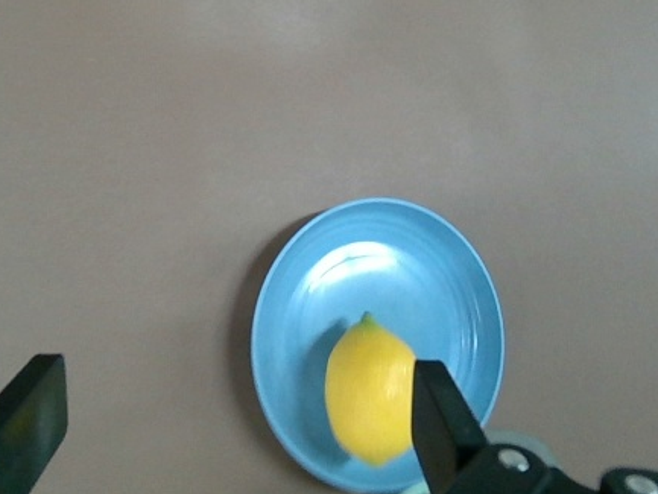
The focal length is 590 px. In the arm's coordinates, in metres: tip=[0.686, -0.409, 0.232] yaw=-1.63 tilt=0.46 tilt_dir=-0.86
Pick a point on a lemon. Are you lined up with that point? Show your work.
Lemon: pixel (371, 364)
Where the gripper would land: (143, 339)
Gap right in the picture ~ 0.130 m
Gap up in the picture ~ -0.015 m
Picture right, in the arm's axes = (cos(yaw), sin(yaw)) = (cos(-1.63), sin(-1.63)) = (-0.059, -0.998)
Picture up, in the arm's axes = (-sin(yaw), cos(yaw)) = (0.998, -0.059)
Move = gap right * picture right + gap up * picture up = 0.130 * (-0.059, -0.998) + (-0.015) * (0.998, -0.059) = (-0.023, -0.129) m
Target = tip + move = (0.686, -0.409) + (-0.023, -0.129) = (0.663, -0.538) m
Distance to move = sqrt((-0.023)**2 + (-0.129)**2) = 0.131 m
Lined up (within 0.02 m)? 0.131 >= 0.02, so no
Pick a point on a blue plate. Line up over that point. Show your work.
Blue plate: pixel (385, 257)
Where the gripper would land: (143, 339)
Gap right in the picture ~ 0.173 m
Gap up in the picture ~ 0.053 m
Picture right, in the arm's axes = (cos(yaw), sin(yaw)) = (cos(-1.63), sin(-1.63)) = (-0.059, -0.998)
Picture up, in the arm's axes = (-sin(yaw), cos(yaw)) = (0.998, -0.059)
Move = gap right * picture right + gap up * picture up = 0.173 * (-0.059, -0.998) + 0.053 * (0.998, -0.059) = (0.043, -0.176) m
Target = tip + move = (0.686, -0.409) + (0.043, -0.176) = (0.729, -0.585) m
Distance to move = sqrt(0.043**2 + (-0.176)**2) = 0.181 m
Lined up before moving (within 0.02 m)? 0.181 >= 0.02, so no
